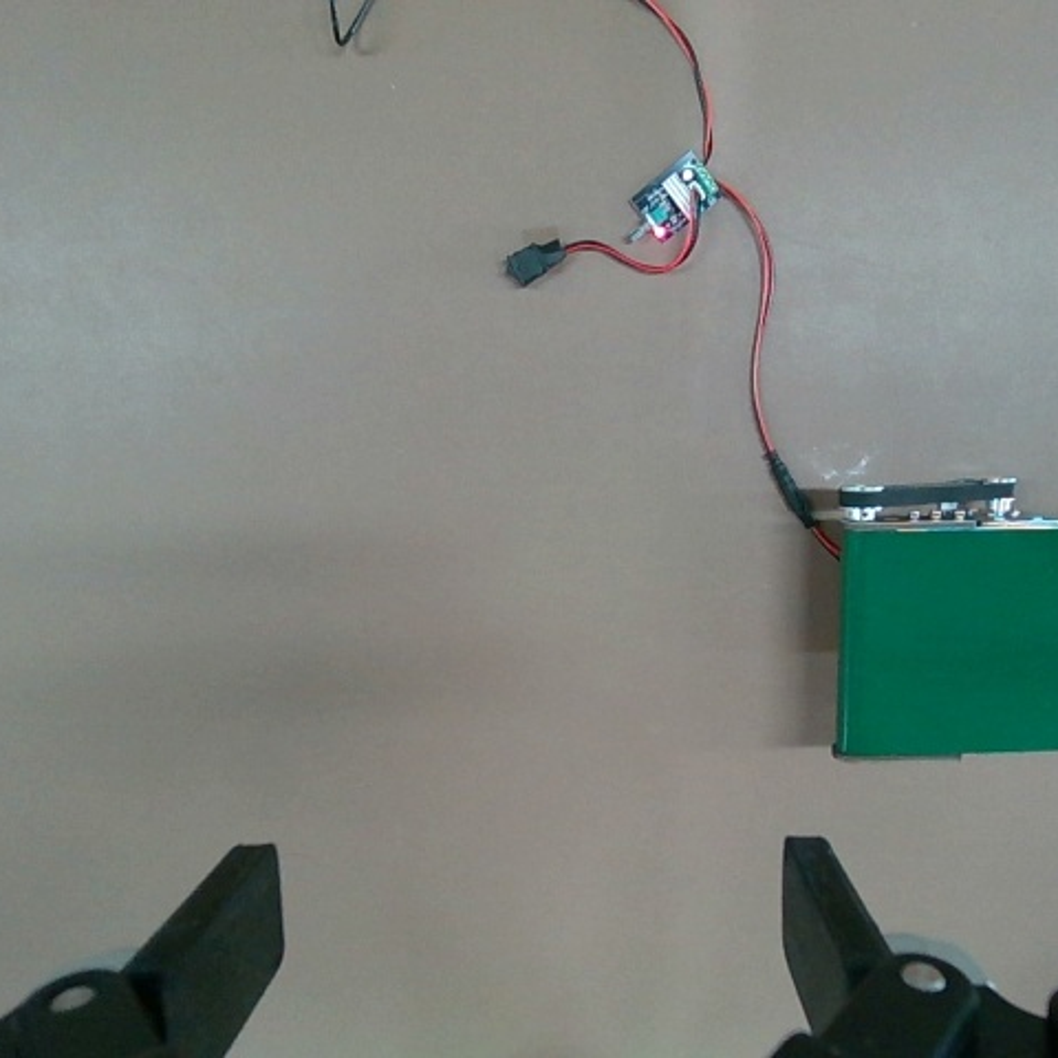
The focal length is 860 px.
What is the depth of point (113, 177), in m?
0.556
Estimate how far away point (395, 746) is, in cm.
62.6
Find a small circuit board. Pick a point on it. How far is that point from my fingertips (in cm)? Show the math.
Where the fingertips would meet: at (537, 861), depth ≈ 16.4 cm
Small circuit board: at (684, 192), depth ≈ 55.0 cm
Ahead = object depth - fingertip depth = 55.0 - 16.4 = 38.6 cm
Right of the fingertips ≈ 7.0 cm
Down from the fingertips ≈ -28.5 cm
Straight-line distance = sqrt(ahead^2 + right^2 + down^2) = sqrt(38.6^2 + 7.0^2 + (-28.5)^2) = 48.5 cm
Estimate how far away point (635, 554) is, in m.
0.602
